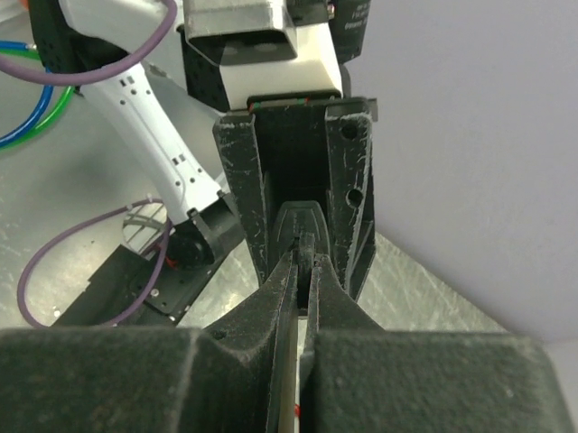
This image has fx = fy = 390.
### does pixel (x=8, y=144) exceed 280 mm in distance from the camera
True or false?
true

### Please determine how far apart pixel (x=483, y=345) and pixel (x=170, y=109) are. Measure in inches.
about 29.6 in

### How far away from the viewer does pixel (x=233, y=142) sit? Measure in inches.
about 7.7 in

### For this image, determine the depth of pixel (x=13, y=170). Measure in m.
about 0.568 m

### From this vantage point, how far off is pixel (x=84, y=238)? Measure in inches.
about 22.2 in

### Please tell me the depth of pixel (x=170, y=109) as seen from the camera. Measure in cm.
about 71.9 cm

